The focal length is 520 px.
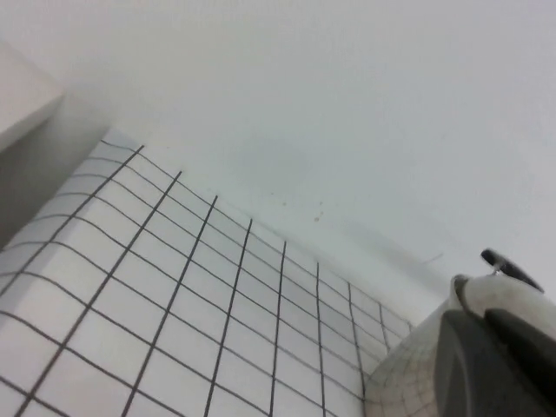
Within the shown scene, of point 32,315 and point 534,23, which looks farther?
point 534,23

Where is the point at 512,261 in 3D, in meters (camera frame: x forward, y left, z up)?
(0.574, -0.257, -0.049)

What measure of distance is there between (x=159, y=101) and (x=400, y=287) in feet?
1.083

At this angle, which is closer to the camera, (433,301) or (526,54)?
(526,54)

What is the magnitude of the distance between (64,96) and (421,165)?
36.3 centimetres

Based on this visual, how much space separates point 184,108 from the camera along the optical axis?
0.520 m

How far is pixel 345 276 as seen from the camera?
593mm

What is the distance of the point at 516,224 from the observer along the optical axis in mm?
558

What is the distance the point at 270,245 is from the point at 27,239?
0.252 meters

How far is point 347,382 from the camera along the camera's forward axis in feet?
1.417

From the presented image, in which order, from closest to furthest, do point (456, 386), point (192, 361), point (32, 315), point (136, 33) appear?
point (456, 386), point (32, 315), point (192, 361), point (136, 33)

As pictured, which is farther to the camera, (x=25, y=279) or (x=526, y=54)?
(x=526, y=54)

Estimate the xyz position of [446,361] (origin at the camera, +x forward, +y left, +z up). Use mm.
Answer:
(106, -34, -29)

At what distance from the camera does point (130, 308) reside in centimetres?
33.6

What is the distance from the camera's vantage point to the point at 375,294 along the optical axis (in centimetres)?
60.3

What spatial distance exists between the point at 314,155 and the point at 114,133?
203mm

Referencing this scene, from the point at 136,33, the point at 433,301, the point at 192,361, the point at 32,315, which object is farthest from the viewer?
the point at 433,301

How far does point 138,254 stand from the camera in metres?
0.386

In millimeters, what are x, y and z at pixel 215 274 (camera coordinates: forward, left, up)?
(433, 49, -49)

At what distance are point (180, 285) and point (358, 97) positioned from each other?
0.254 metres

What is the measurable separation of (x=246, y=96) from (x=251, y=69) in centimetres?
2.6

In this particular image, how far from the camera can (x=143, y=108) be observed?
20.54 inches

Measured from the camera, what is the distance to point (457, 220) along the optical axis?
1.830ft
